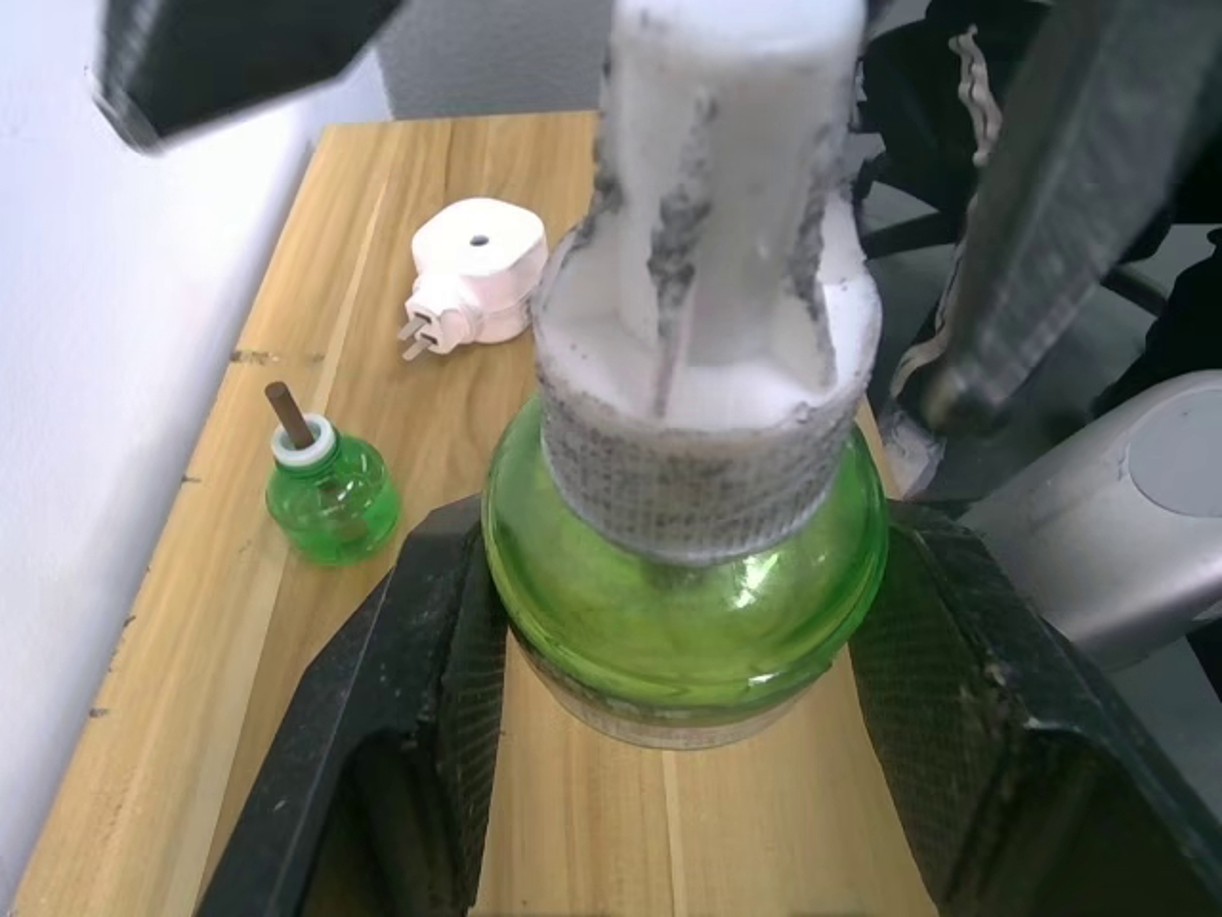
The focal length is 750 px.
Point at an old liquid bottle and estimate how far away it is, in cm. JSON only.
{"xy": [335, 493], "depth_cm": 25.5}
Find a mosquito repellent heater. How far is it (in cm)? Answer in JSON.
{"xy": [474, 274], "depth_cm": 32.8}
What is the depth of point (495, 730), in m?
0.077
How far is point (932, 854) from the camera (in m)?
0.068
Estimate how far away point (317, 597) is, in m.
0.281
